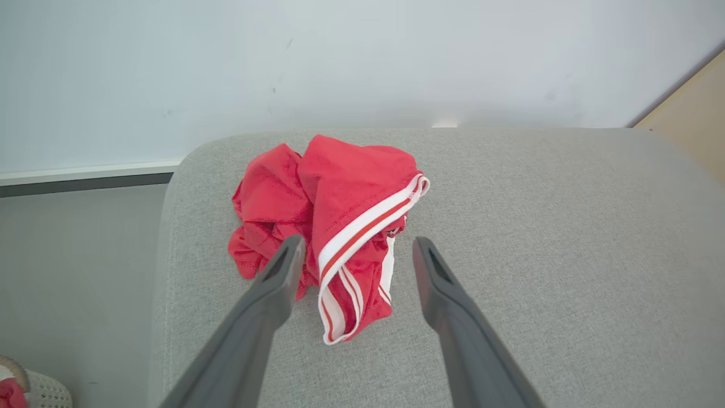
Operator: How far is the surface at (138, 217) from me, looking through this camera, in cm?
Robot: I'd estimate 61.9 centimeters.
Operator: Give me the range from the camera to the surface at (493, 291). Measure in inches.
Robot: I'd say 10.3 inches.
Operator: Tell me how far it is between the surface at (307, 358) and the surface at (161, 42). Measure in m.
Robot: Somewhere around 0.499 meters.
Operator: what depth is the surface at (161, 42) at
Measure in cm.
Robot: Depth: 40.3 centimeters.
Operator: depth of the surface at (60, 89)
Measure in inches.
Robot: About 16.7 inches.
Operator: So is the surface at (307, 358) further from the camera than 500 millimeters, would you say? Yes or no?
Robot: no
